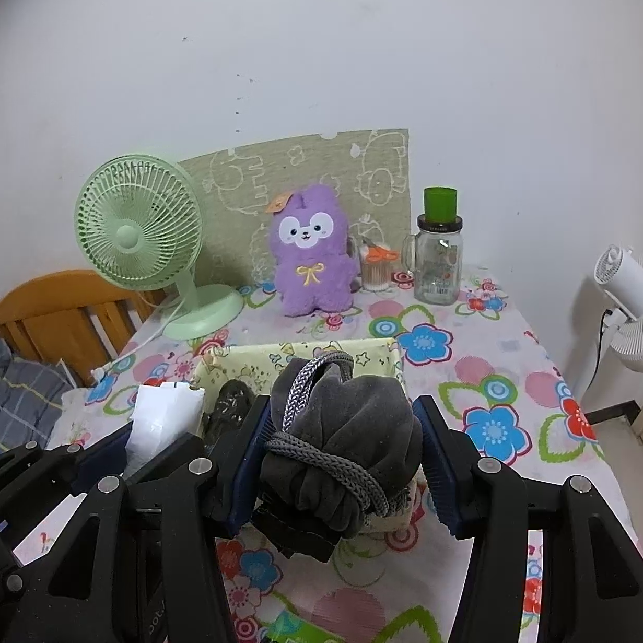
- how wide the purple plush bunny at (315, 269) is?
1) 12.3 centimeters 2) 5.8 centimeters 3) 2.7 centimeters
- 1
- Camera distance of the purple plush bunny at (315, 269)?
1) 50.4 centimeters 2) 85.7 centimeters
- 1
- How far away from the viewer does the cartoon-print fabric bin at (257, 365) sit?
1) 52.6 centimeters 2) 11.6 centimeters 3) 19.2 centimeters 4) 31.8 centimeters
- 4
